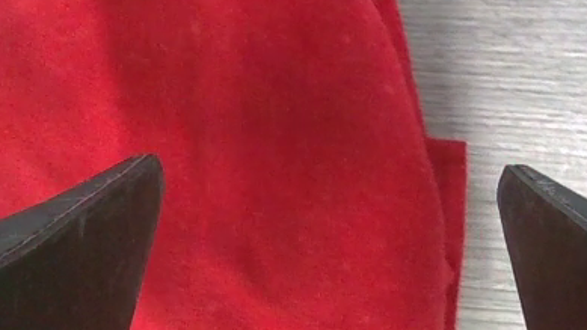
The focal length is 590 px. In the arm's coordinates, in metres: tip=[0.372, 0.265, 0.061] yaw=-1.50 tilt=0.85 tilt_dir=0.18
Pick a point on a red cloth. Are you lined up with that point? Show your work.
Red cloth: pixel (195, 18)
Going straight down, the gripper lands at: (330, 176)
Error right in the image ~ -0.036 m
Error up in the image ~ 0.042 m
Image right, in the arm's axes = (cos(yaw), sin(yaw)) = (cos(-1.50), sin(-1.50)) = (0.071, -0.997)
Image up, in the arm's axes = (-sin(yaw), cos(yaw)) = (0.997, 0.071)
Move = error right * image right + error up * image up = -0.036 * (0.071, -0.997) + 0.042 * (0.997, 0.071) = (0.039, 0.039) m
Goal = tip + move = (0.372, 0.265) + (0.039, 0.039) = (0.411, 0.304) m
Length of the move = sqrt(0.039**2 + 0.039**2) = 0.055 m
Lined up (within 0.02 m)? 0.055 >= 0.02, so no
